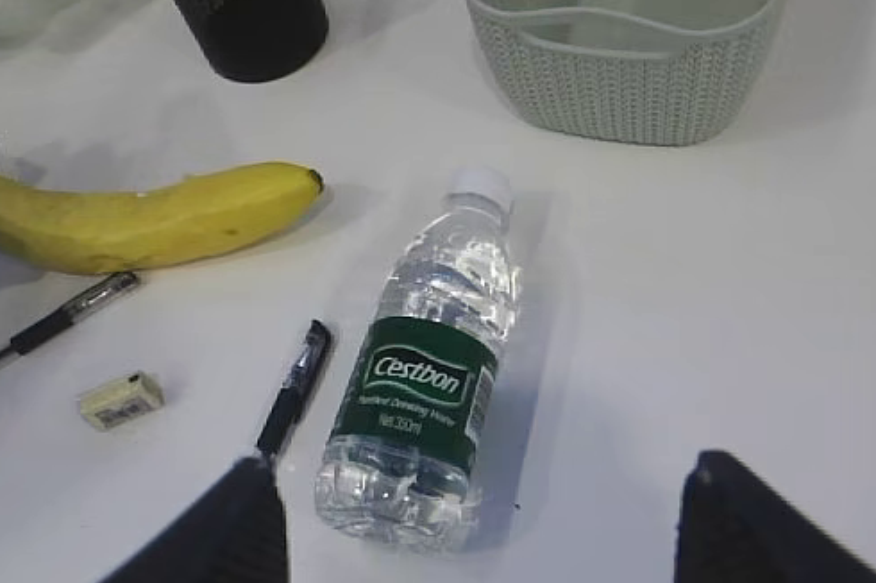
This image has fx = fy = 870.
Which way, left or right, should the banana be dragged across the image to reach the bottle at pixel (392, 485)?
A: right B: left
A
Image-space vertical direction needed to move the banana onto the bottle: up or down?
A: up B: down
B
